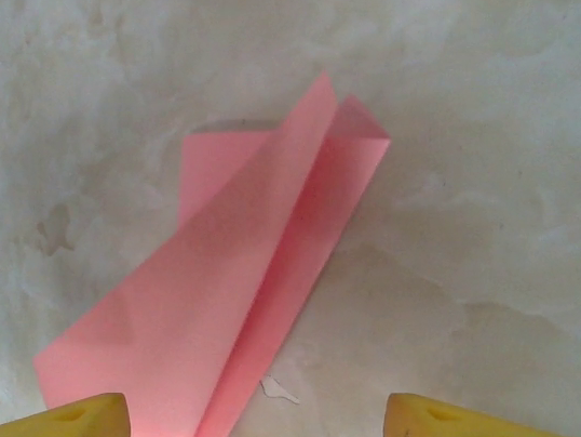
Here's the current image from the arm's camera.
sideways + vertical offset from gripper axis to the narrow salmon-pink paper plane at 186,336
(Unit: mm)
It's 26 mm to the left and 25 mm down in the gripper's frame.
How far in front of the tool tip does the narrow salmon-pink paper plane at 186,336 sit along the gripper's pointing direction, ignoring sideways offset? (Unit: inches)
Estimated 2.4 in.
